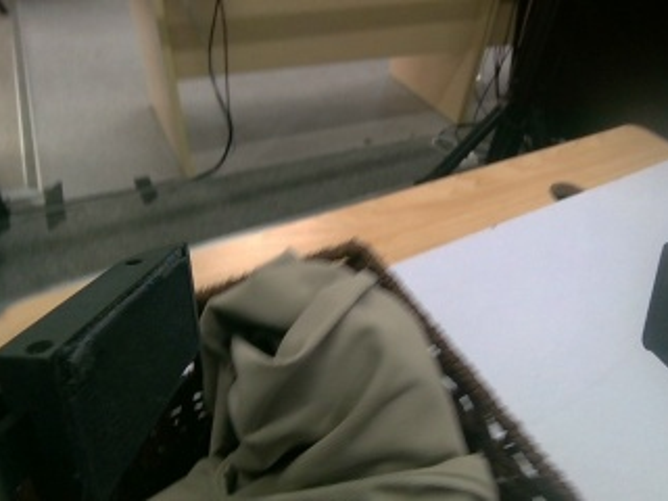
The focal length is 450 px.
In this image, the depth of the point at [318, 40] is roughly 1.48 meters.
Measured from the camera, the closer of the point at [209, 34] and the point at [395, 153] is the point at [209, 34].
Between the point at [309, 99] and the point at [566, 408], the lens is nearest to the point at [566, 408].
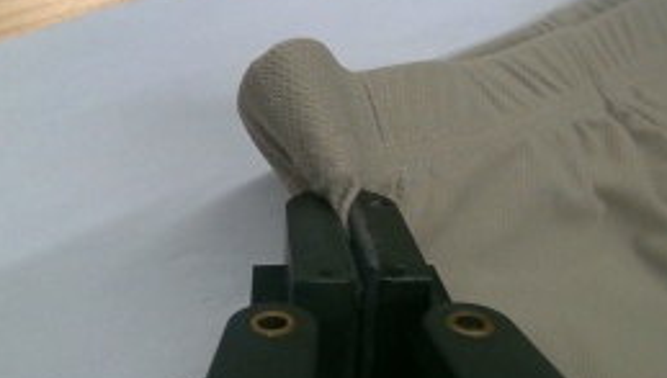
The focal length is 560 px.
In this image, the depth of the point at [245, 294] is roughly 0.13 meters.
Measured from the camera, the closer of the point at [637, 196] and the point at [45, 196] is the point at [45, 196].
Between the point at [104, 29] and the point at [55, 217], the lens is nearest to the point at [55, 217].
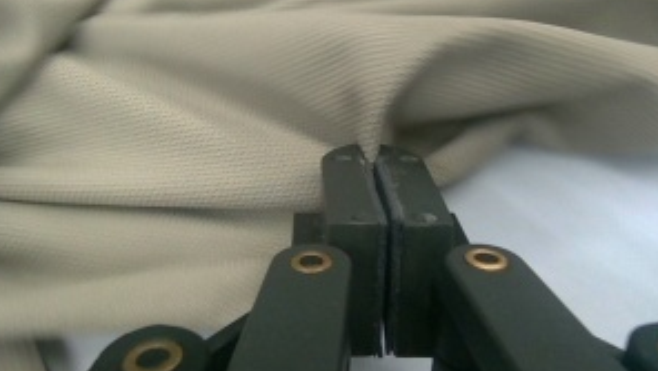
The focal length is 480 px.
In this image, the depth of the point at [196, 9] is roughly 0.14 meters.
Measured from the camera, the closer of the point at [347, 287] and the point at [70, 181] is the point at [347, 287].
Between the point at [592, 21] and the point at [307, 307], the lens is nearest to the point at [307, 307].
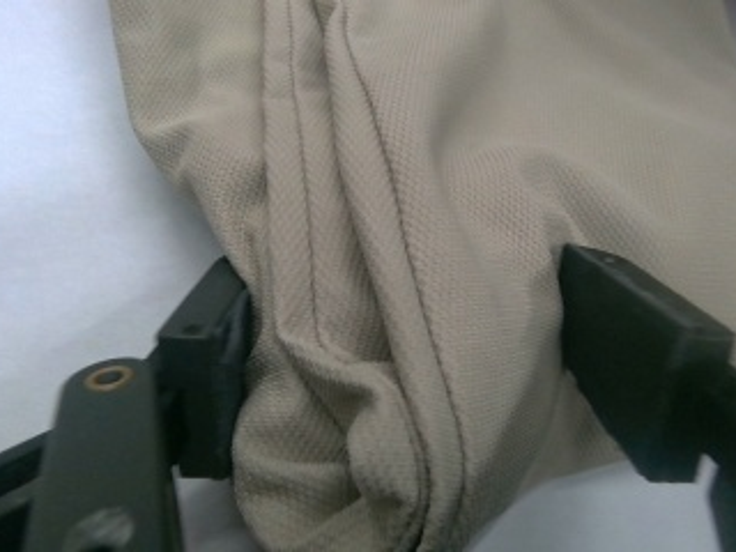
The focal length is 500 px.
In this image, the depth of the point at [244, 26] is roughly 0.11 meters.
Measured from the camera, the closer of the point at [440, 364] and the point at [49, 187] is the point at [440, 364].
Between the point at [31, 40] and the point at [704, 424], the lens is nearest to the point at [704, 424].
